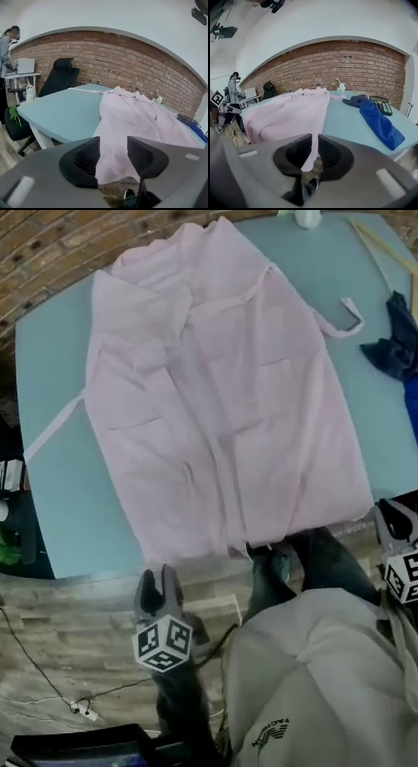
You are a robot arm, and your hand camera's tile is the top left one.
- Give me the range from the camera to the point at <138, 80>. No need to be exact.
- 773 millimeters.
- How far does the camera sit from the point at <153, 76>? No need to be exact.
- 718 millimeters.
- The point at <94, 56> — depth? No need to be exact.
- 764 millimeters.
- How far away from the viewer does the point at <85, 48> sit? No need to be exact.
- 741 millimeters.
- Where along the depth axis is the point at <164, 49>, counting from the camera? No need to be exact.
- 498 millimeters.
- Quick one: depth of the point at <172, 73>? No need to be exact.
- 637 millimeters.
